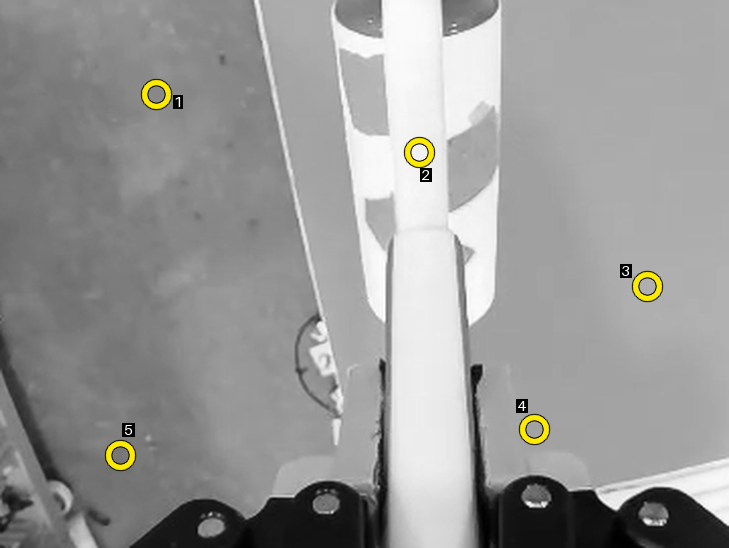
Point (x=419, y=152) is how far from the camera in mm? Somewhere near 142 millimetres.
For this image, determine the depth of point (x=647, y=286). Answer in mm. Maybe 528 millimetres.
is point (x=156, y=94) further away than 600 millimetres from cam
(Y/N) Y
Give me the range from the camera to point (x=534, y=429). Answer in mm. It's about 575 millimetres away.
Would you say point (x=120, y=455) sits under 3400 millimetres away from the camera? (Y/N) Y
